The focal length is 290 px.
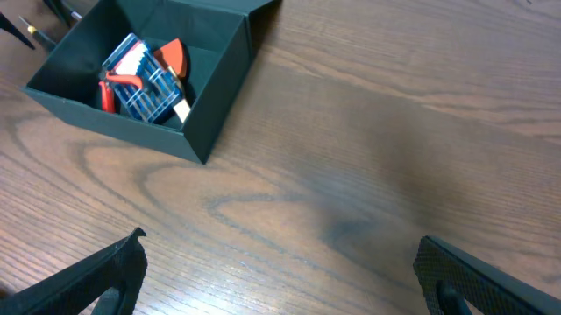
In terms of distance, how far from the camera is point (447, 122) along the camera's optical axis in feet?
1.227

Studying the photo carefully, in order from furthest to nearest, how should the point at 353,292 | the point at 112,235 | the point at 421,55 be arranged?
the point at 421,55
the point at 112,235
the point at 353,292

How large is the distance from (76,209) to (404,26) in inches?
20.92

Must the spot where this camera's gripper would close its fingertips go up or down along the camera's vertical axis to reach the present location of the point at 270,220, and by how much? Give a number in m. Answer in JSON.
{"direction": "down", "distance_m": 0.037}

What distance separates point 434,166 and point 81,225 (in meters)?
0.421

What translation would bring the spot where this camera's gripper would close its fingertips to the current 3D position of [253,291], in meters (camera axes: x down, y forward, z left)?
(0.104, 0.194, 0.024)

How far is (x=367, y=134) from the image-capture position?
0.368 m

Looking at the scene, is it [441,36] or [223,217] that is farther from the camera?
[441,36]

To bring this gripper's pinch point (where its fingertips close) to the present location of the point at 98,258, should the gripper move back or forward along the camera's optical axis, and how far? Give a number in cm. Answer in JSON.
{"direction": "back", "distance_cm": 1.9}

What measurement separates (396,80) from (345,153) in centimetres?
14.4

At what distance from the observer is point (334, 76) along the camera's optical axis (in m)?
0.411

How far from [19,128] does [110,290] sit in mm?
422

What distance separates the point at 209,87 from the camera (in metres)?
0.310

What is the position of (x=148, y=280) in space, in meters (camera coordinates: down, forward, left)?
(0.130, 0.294, 0.135)

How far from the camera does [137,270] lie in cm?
9.2

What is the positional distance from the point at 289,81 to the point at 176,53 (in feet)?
0.557

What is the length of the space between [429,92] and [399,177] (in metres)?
0.144

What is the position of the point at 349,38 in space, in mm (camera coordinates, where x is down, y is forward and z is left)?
(-186, 445, -112)

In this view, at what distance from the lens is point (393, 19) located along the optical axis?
0.463 m

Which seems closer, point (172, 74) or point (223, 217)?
point (223, 217)

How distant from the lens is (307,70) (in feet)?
1.366

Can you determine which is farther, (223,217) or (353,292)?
(223,217)

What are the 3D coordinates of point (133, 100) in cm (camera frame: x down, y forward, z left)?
(-7.2, 36.4, 18.5)

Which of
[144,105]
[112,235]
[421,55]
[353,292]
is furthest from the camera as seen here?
[421,55]

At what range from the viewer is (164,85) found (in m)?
0.362

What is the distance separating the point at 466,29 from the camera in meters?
0.453

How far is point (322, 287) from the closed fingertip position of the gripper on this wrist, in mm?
224
